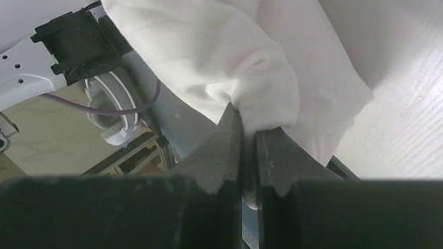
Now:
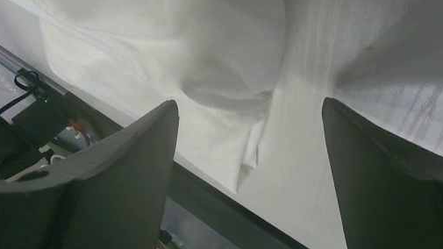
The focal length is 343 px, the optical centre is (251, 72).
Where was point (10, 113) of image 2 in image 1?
[96, 13]
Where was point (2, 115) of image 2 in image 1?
[90, 11]
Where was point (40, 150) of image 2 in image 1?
[116, 57]
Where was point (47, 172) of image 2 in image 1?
on the gripper
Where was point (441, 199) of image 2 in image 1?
on the gripper
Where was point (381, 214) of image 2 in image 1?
on the gripper
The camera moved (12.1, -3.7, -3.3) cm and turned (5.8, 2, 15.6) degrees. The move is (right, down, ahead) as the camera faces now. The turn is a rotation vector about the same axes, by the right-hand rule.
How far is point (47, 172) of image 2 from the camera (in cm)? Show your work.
Same point in image 1: it moves with the camera, so can't triangulate
Depth by eye ~ 7.4 cm
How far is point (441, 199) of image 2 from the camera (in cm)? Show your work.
Same point in image 1: it moves with the camera, so can't triangulate
Depth by eye ~ 5.9 cm
